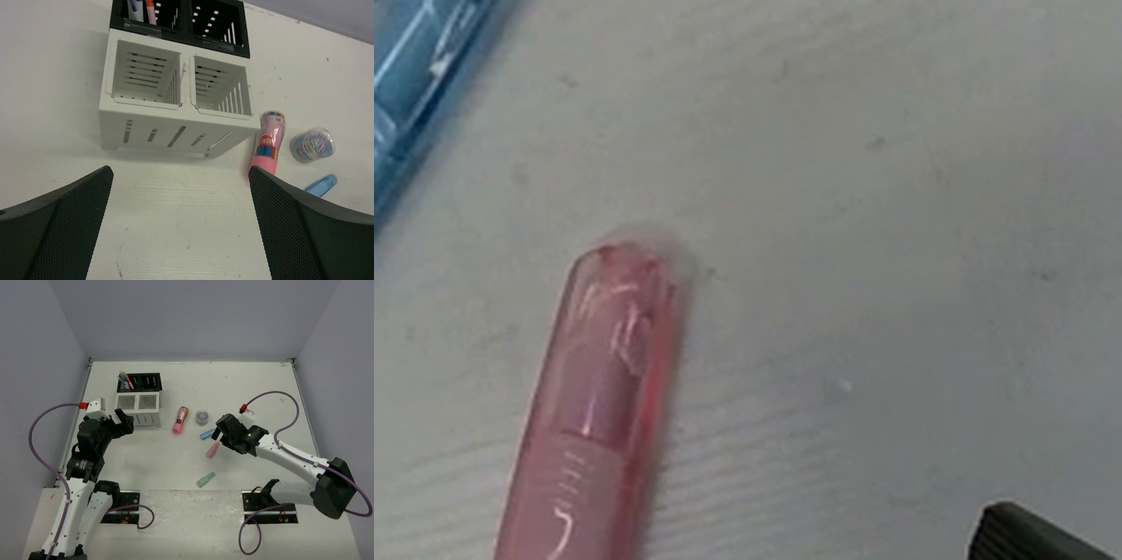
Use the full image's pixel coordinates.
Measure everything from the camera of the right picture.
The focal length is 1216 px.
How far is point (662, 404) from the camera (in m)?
0.24
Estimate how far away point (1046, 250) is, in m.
0.21
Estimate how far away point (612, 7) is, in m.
0.22
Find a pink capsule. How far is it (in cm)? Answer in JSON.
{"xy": [590, 450], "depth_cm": 23.1}
